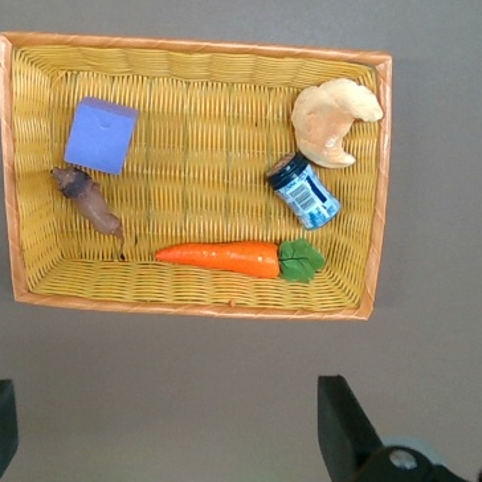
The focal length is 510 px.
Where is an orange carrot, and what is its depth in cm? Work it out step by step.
Position in the image: (254, 258)
Edges: (158, 259), (278, 259)
Span in pixels = 278 − 158 = 120 px
Actual span ≈ 13.9 cm
Depth = focal length × actual span ÷ span in pixels = 510 × 13.9 ÷ 120 = 59.1 cm
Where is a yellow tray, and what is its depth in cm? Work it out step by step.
Position in the image: (213, 102)
Edges: (4, 168), (386, 187)
Span in pixels = √((386 − 4)² + (187 − 168)²) = 382 px
Actual span ≈ 39.5 cm
Depth = focal length × actual span ÷ span in pixels = 510 × 39.5 ÷ 382 = 52.7 cm
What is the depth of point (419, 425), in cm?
65.2
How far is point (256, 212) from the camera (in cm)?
59.7
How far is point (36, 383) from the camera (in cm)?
63.9
